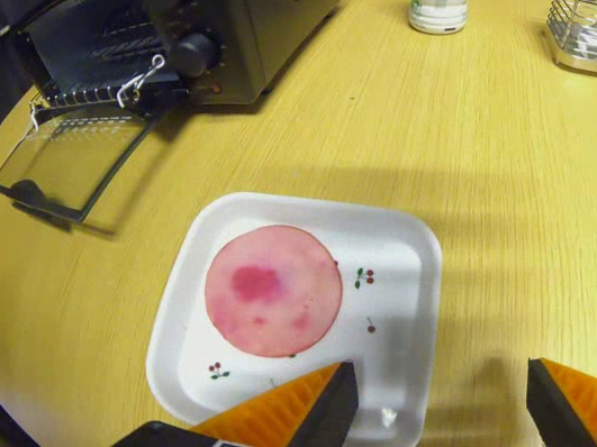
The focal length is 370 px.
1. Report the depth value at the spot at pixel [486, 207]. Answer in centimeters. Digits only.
20
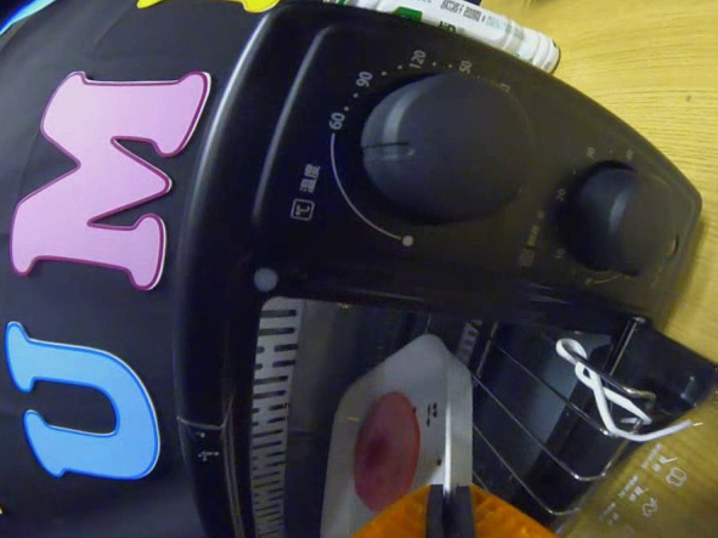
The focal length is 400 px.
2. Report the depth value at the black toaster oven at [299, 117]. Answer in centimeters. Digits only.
8
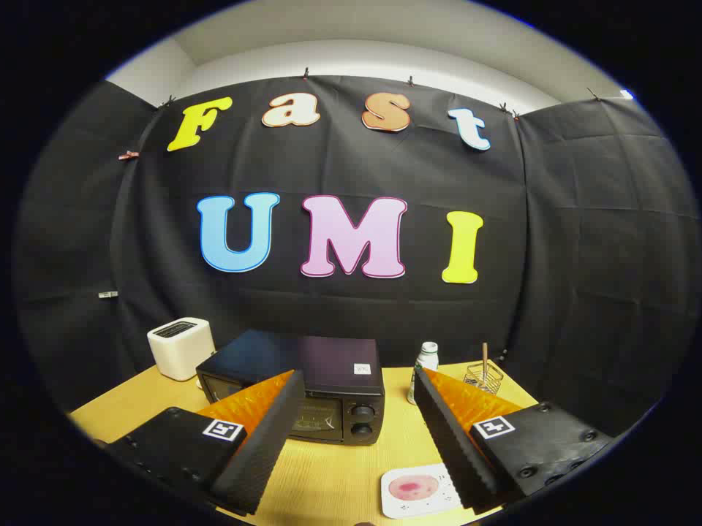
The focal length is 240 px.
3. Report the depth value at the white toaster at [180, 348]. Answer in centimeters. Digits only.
49
